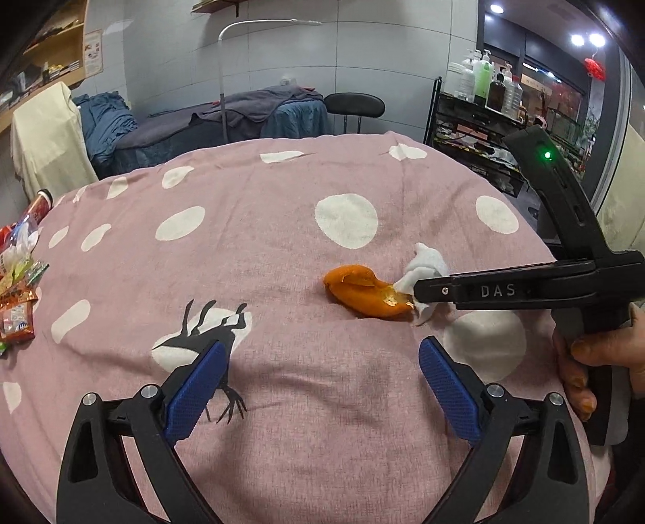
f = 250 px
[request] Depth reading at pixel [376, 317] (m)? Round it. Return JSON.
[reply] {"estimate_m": 0.19}
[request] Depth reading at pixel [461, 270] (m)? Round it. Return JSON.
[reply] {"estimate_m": 0.23}
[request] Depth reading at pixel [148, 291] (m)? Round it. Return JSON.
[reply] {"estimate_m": 0.19}
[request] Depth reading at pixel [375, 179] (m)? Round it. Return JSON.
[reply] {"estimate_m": 0.29}
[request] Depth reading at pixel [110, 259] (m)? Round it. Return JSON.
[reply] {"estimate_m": 0.23}
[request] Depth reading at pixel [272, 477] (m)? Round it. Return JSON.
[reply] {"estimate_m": 0.09}
